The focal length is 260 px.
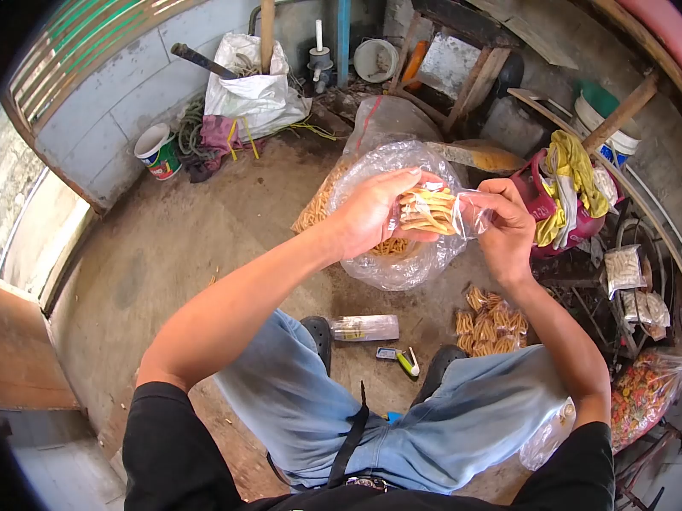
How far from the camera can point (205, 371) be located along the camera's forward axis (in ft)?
0.767

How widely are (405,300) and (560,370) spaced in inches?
21.74

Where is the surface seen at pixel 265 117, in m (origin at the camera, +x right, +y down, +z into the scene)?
(-0.312, -0.548, 0.907)

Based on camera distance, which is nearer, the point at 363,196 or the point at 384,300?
the point at 363,196

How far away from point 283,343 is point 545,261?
1.066 m

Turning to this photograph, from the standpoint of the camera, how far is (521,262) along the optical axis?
0.784 ft

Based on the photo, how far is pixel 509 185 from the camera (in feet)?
0.798

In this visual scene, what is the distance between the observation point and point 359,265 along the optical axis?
23.89 inches

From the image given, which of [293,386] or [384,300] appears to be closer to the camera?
[293,386]

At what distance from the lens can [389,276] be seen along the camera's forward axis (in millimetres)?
641

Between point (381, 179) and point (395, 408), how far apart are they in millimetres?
677

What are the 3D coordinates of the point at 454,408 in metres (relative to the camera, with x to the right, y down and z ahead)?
(0.184, 0.257, 0.353)

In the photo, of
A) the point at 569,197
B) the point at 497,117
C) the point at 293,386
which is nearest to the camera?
the point at 293,386

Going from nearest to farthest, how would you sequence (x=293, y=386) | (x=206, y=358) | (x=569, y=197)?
1. (x=206, y=358)
2. (x=293, y=386)
3. (x=569, y=197)

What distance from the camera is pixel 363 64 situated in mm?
1128

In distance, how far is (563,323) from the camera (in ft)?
0.731

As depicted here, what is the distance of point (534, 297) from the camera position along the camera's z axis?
0.241 meters

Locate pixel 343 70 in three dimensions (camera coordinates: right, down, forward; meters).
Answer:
(-0.011, -0.889, 1.023)

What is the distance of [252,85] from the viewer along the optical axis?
698 millimetres

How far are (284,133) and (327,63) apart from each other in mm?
469

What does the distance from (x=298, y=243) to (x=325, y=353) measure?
504 millimetres

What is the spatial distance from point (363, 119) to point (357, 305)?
0.634 metres

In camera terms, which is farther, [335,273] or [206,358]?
[335,273]
